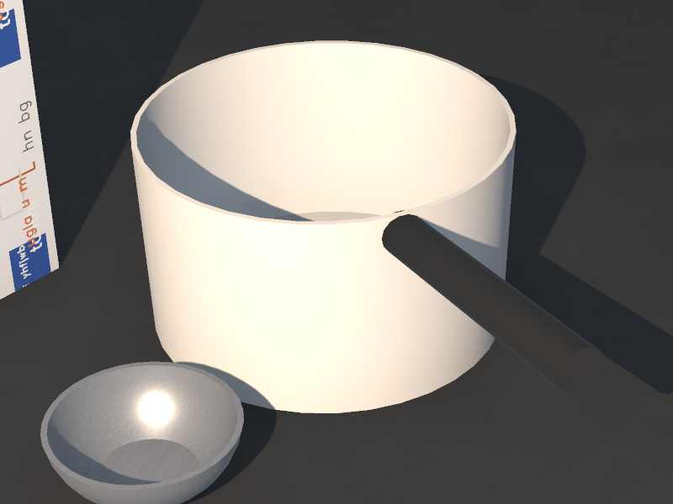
1. how far is it the bowl at (143, 433) to the pot at (341, 278)
[a] 239 mm
[b] 128 mm
[c] 446 mm
b
2. distance from camera to the pot at (341, 278)?
[a] 775 mm
[b] 467 mm
[c] 281 mm
[d] 1286 mm
a
3. Along the viewing direction, how far away is the spot at pixel (341, 365)?
[a] 2380 mm
[b] 1384 mm
[c] 805 mm
[d] 468 mm
c
